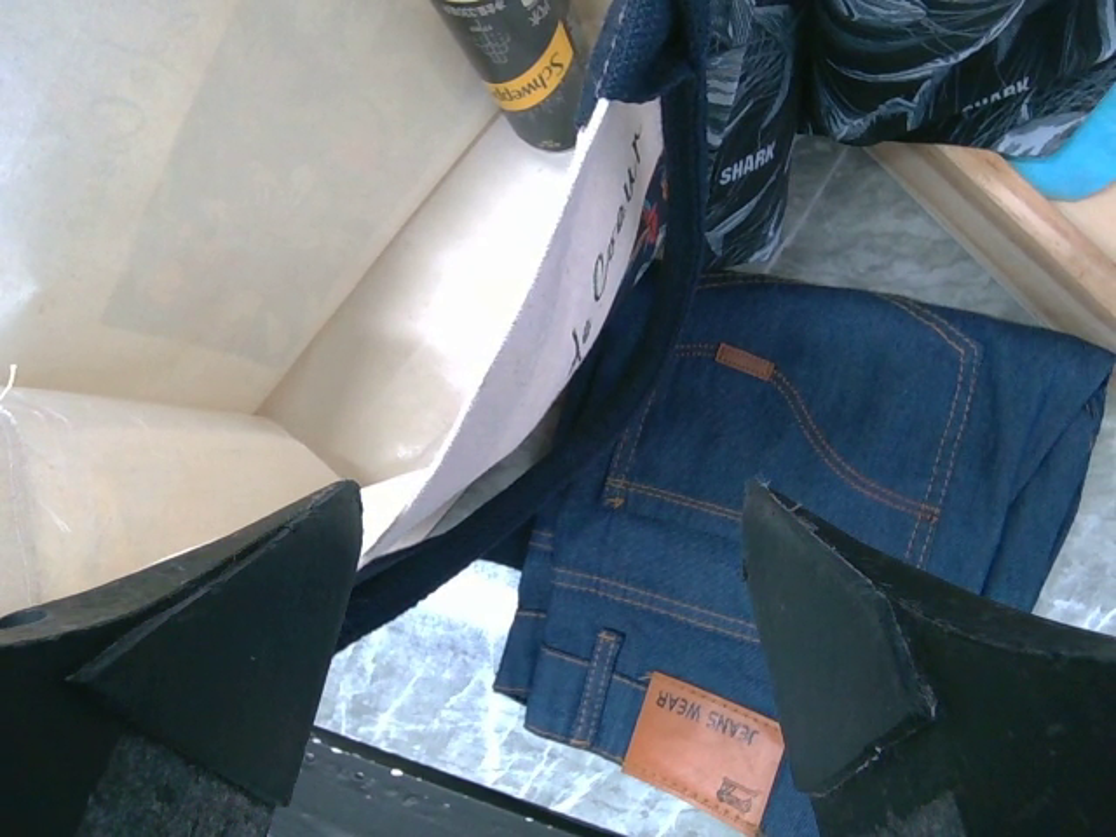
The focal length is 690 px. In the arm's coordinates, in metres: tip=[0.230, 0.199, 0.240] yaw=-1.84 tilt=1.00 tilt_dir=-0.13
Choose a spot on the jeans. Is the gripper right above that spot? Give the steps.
Jeans: pixel (928, 428)
Spot straight below the gripper: (646, 496)
Offset right in the image ≈ 0.133 m
Offset up in the image ≈ 0.034 m
Image right, in the arm's axes = (cos(yaw), sin(yaw)) = (cos(-1.84), sin(-1.84)) = (-0.266, -0.964)
Image up, in the arm's axes = (-sin(yaw), cos(yaw)) = (0.964, -0.266)
Move = offset right × image right + offset up × image up = 0.133 × (-0.266, -0.964) + 0.034 × (0.964, -0.266) = (-0.003, -0.137) m
Goal = tip + move = (0.230, 0.199) + (-0.003, -0.137) = (0.227, 0.062) m
Distance to move = √((-0.003)² + (-0.137)²) = 0.137 m
Lined up (within 0.02 m)? 0.137 ≥ 0.02, so no
